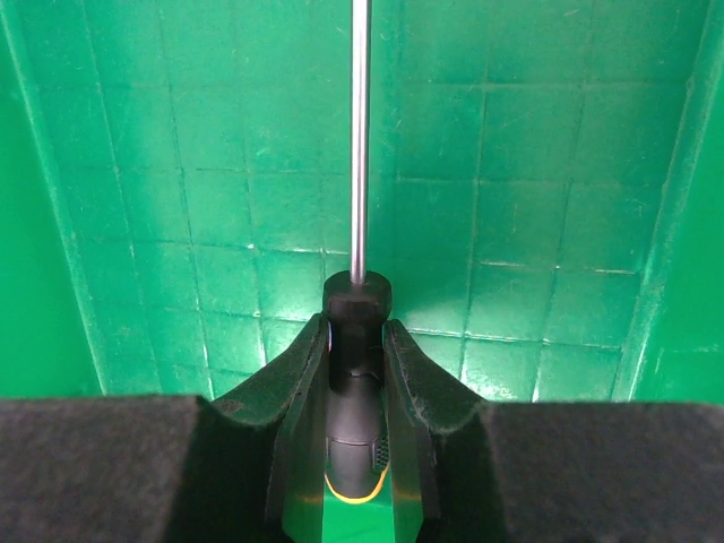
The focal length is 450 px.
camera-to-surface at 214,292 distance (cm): 17.1
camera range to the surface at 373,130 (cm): 13.7
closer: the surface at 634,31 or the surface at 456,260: surface at 634,31
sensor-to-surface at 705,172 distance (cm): 12.1
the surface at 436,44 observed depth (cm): 12.5
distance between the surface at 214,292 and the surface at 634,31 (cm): 15.6
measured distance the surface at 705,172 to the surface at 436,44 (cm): 8.2
